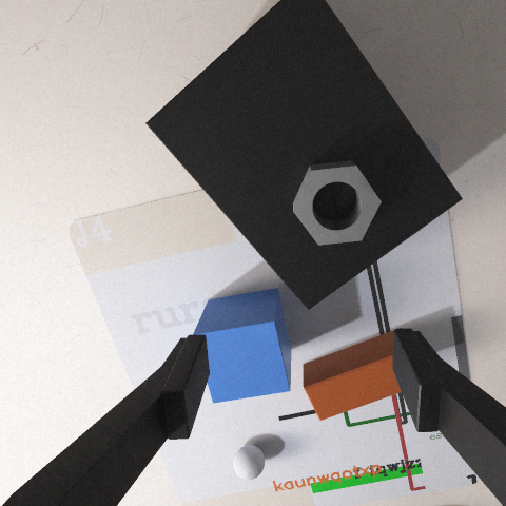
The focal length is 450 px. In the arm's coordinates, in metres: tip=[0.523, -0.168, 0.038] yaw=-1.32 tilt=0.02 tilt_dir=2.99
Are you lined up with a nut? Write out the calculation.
Nut: at (343, 226)
Going straight down, the gripper lands at: (299, 274)
Gap right in the image ≈ 0.023 m
Gap up in the image ≈ 0.033 m
Image right, in the arm's axes = (cos(yaw), sin(yaw)) = (cos(-1.32), sin(-1.32)) = (0.248, -0.969)
Image up, in the arm's axes = (-sin(yaw), cos(yaw)) = (0.969, 0.248)
Move = gap right · image right + gap up · image up = 0.023 · (0.248, -0.969) + 0.033 · (0.969, 0.248) = (0.038, -0.014) m
Target = tip + move = (0.523, -0.168) + (0.038, -0.014) = (0.561, -0.182) m
Distance to move = √(0.038² + (-0.014)²) = 0.040 m
Lined up (within 0.02 m)? 0.040 ≥ 0.02, so no
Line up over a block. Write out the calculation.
Block: at (246, 346)
Going straight down, the gripper lands at: (299, 274)
Gap right in the image ≈ -0.036 m
Gap up in the image ≈ -0.055 m
Image right, in the arm's axes = (cos(yaw), sin(yaw)) = (cos(-1.32), sin(-1.32)) = (0.248, -0.969)
Image up, in the arm's axes = (-sin(yaw), cos(yaw)) = (0.969, 0.248)
Move = gap right · image right + gap up · image up = -0.036 · (0.248, -0.969) + (-0.055) · (0.969, 0.248) = (-0.062, 0.021) m
Target = tip + move = (0.523, -0.168) + (-0.062, 0.021) = (0.461, -0.147) m
Distance to move = √((-0.062)² + 0.021²) = 0.065 m
Lined up already (within 0.02 m)? 0.065 ≥ 0.02, so no
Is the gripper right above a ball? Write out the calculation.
Ball: at (249, 462)
Going straight down, the gripper lands at: (299, 274)
Gap right in the image ≈ -0.045 m
Gap up in the image ≈ -0.179 m
Image right, in the arm's axes = (cos(yaw), sin(yaw)) = (cos(-1.32), sin(-1.32)) = (0.248, -0.969)
Image up, in the arm's axes = (-sin(yaw), cos(yaw)) = (0.969, 0.248)
Move = gap right · image right + gap up · image up = -0.045 · (0.248, -0.969) + (-0.179) · (0.969, 0.248) = (-0.185, -0.001) m
Target = tip + move = (0.523, -0.168) + (-0.185, -0.001) = (0.338, -0.169) m
Distance to move = √((-0.185)² + (-0.001)²) = 0.185 m
Lined up (within 0.02 m)? 0.185 ≥ 0.02, so no
